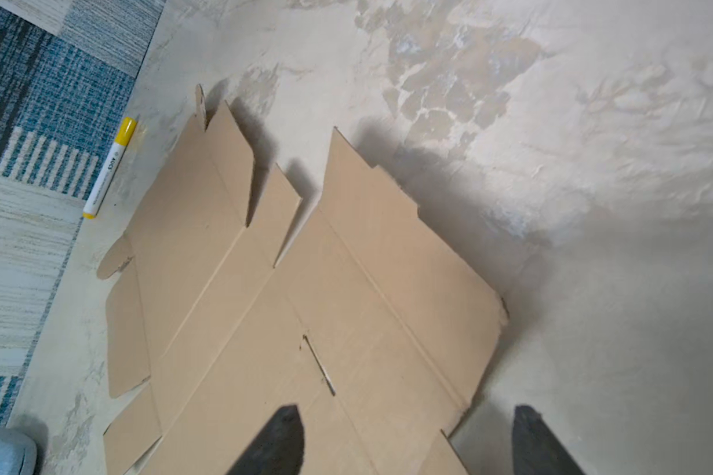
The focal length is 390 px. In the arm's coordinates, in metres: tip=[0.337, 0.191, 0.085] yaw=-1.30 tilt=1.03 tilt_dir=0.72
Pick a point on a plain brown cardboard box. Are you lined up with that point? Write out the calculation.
Plain brown cardboard box: pixel (359, 328)
Where the gripper would land, going straight down: (519, 422)
Gap right in the image ~ -0.083 m
Gap up in the image ~ 0.040 m
Image right, in the arm's axes = (cos(yaw), sin(yaw)) = (cos(-1.30), sin(-1.30)) = (0.267, -0.964)
Image up, in the arm's axes = (-sin(yaw), cos(yaw)) = (0.964, 0.267)
Move = gap right * image right + gap up * image up = -0.083 * (0.267, -0.964) + 0.040 * (0.964, 0.267) = (0.016, 0.091) m
Goal = tip + move = (0.337, 0.191) + (0.016, 0.091) = (0.353, 0.282) m
Length of the move = sqrt(0.016**2 + 0.091**2) = 0.092 m
Lined up (within 0.02 m)? 0.092 >= 0.02, so no
